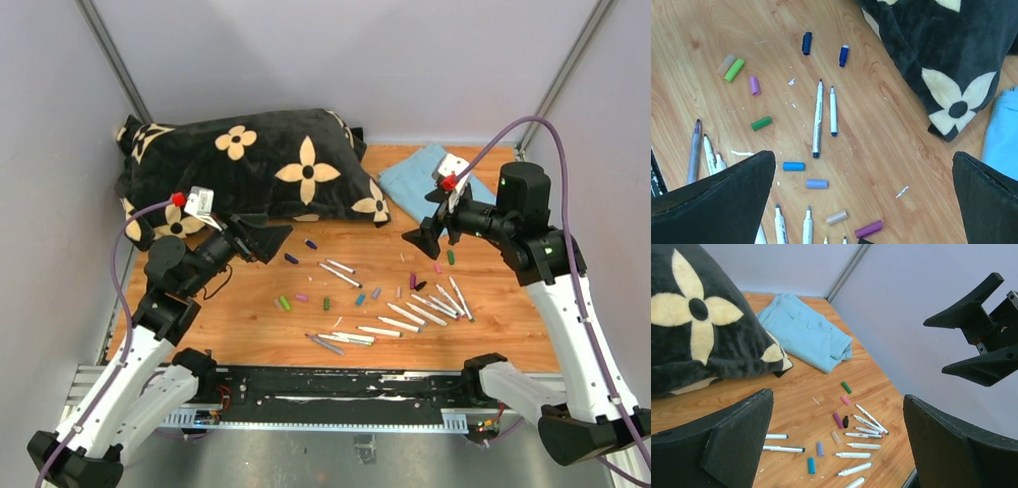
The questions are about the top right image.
how far do I still have to push forward to be even with the lilac cap at (816, 183)
Measure in centimetres.
About 13.6 cm.
What's the sideways correction so the jaws line up with the lilac cap at (816, 183)? Measure in centimetres.
Probably 8.0 cm to the left.
